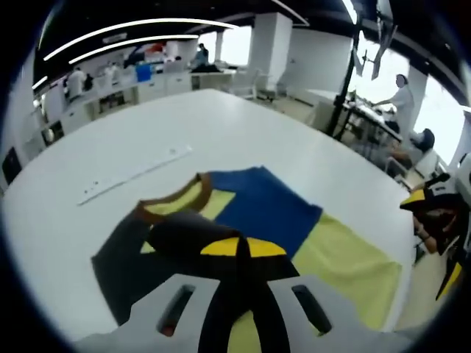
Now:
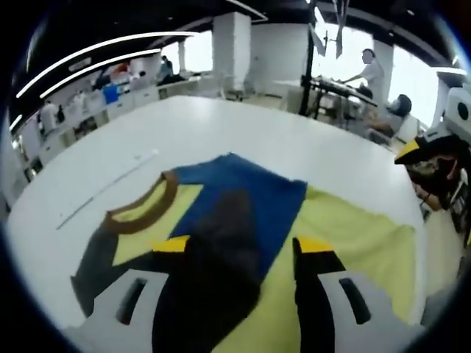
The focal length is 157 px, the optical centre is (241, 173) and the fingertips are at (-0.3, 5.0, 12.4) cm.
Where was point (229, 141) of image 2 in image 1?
[261, 152]
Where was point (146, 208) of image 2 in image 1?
[179, 205]
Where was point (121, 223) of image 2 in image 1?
[154, 215]
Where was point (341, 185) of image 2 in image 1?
[351, 216]
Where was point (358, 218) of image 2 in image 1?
[359, 247]
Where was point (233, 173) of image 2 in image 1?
[263, 188]
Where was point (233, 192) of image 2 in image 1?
[261, 205]
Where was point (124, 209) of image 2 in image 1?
[157, 202]
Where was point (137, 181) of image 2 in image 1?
[171, 175]
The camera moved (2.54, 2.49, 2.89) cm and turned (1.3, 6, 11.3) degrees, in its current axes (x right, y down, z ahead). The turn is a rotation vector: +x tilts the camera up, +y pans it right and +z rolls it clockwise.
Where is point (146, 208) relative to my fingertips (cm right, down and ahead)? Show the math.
In image 1: (179, 205)
Lens distortion: too large to triangulate
Depth by eye ≈ 17.6 cm
Right of the camera ≈ -12.7 cm
Down from the camera ≈ 4.7 cm
From the fingertips = (right, down, depth) - fingertips = (-12.7, 4.7, 17.6) - (-0.3, 5.0, 12.4) = (-12.4, -0.3, 5.2) cm
Between the fingers? no
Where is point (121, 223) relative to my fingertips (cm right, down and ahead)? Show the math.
In image 1: (154, 215)
Lens distortion: too large to triangulate
Depth by eye ≈ 15.0 cm
Right of the camera ≈ -15.5 cm
Down from the camera ≈ 6.5 cm
From the fingertips = (right, down, depth) - fingertips = (-15.5, 6.5, 15.0) - (-0.3, 5.0, 12.4) = (-15.2, 1.5, 2.6) cm
Between the fingers? no
